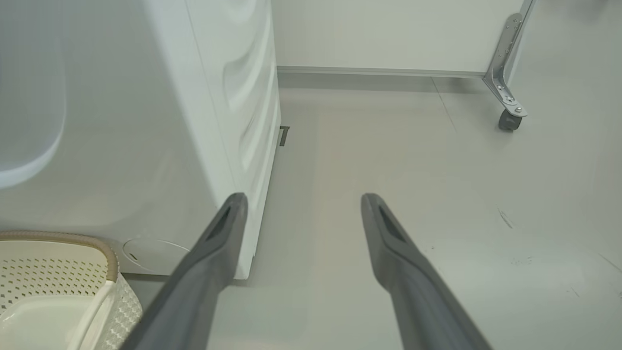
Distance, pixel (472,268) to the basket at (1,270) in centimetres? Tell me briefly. Around 66.9 centimeters.
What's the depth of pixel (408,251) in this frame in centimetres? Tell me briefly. Estimated at 8.1 centimeters.
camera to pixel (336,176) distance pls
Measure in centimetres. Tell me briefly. 59.0 centimeters.
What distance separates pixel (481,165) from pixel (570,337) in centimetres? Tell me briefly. Close to 33.6 centimeters.
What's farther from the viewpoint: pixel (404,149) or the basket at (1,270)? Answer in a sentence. Pixel (404,149) is the more distant one.
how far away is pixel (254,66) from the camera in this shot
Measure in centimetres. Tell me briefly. 39.6 centimeters.
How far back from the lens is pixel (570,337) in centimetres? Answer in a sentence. I'd estimate 38.8 centimeters.
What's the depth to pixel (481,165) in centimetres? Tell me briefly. Somewhere near 62.7 centimeters.
